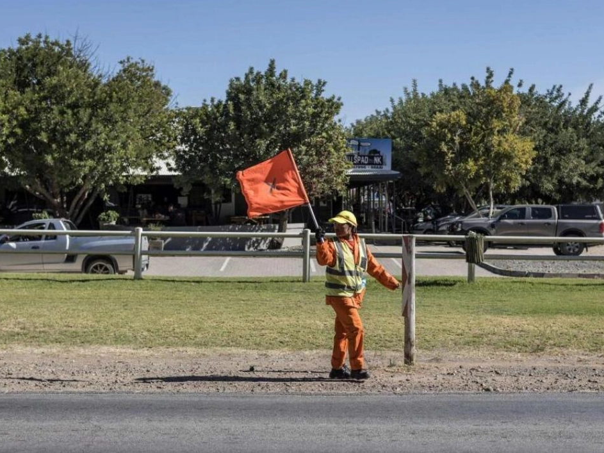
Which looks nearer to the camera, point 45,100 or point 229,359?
point 229,359

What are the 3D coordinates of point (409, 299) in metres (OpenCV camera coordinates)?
(1.21, 0.82, 9.43)

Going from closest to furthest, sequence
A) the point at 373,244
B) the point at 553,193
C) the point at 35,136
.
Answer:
1. the point at 35,136
2. the point at 373,244
3. the point at 553,193

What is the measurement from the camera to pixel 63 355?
33.8 feet

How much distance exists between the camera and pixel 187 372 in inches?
362

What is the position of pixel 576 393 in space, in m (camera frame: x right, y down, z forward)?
(2.68, 1.63, 8.17)

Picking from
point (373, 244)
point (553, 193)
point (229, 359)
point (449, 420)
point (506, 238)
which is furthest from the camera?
point (553, 193)

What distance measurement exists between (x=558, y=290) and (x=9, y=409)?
1149cm

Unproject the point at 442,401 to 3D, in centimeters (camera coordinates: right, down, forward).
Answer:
(131, 162, 780)

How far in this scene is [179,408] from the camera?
7573 millimetres

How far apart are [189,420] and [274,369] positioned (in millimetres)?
2354

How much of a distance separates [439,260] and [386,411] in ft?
62.3

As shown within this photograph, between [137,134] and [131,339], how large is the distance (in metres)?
19.8

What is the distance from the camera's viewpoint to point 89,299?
48.2 ft

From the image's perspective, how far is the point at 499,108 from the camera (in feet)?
112

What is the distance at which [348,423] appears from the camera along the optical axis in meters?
7.01

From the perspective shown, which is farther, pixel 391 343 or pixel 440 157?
pixel 440 157

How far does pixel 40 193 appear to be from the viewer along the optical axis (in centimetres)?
3056

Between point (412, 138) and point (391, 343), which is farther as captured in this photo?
point (412, 138)

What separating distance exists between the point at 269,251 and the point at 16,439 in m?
11.0

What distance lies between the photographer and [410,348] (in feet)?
31.0

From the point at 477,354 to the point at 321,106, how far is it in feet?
70.2

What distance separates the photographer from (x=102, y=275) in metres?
17.8
